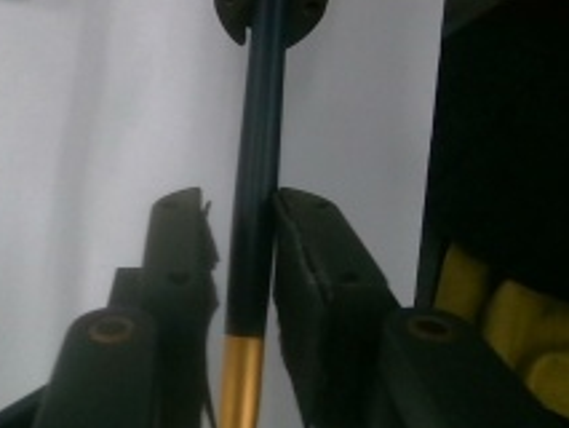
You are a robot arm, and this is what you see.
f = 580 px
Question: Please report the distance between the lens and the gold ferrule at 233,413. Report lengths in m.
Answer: roughly 0.092 m

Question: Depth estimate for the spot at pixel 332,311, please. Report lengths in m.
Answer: roughly 0.072 m

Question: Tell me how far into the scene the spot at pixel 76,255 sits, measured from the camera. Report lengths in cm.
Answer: roughly 15.7 cm

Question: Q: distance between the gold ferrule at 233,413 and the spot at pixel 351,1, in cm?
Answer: roughly 15.0 cm

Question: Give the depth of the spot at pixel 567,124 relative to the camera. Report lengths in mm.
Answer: roughly 271 mm

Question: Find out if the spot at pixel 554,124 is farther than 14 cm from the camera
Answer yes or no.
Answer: yes

